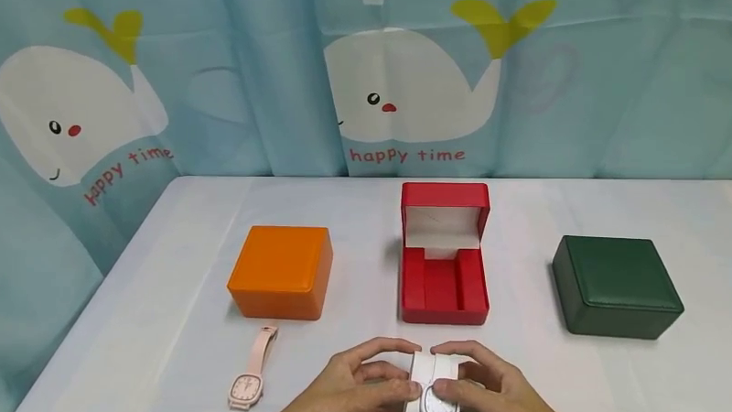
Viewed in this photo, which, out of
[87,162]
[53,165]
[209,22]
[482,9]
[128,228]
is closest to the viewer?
[482,9]

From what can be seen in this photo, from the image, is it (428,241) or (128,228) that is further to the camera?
(128,228)

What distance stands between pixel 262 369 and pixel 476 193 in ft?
1.061

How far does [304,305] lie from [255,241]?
10.7cm

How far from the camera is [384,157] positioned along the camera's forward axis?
688mm

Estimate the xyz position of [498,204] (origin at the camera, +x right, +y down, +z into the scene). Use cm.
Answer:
(20.9, -0.3, 67.7)

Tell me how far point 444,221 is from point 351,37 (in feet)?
0.927

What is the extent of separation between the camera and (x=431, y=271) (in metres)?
0.576

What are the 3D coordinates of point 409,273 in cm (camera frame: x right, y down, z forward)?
(5.5, 9.3, 54.7)

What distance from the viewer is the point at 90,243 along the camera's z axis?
67.3 centimetres

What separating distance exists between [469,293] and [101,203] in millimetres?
577

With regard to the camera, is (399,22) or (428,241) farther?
(428,241)

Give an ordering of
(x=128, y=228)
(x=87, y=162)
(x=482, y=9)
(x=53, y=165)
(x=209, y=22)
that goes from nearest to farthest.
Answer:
(x=482, y=9) < (x=209, y=22) < (x=53, y=165) < (x=87, y=162) < (x=128, y=228)

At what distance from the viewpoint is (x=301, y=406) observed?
38.2cm

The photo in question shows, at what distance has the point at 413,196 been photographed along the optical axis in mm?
496

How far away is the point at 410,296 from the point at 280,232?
0.604 feet

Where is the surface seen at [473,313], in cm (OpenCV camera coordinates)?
(12.5, 13.7, 50.8)

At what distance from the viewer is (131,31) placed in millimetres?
547

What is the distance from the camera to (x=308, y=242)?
21.59 inches

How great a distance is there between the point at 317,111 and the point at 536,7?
1.038ft

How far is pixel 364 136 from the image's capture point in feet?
2.119

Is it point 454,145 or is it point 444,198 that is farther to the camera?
point 454,145

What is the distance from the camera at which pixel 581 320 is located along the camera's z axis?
48.6 centimetres
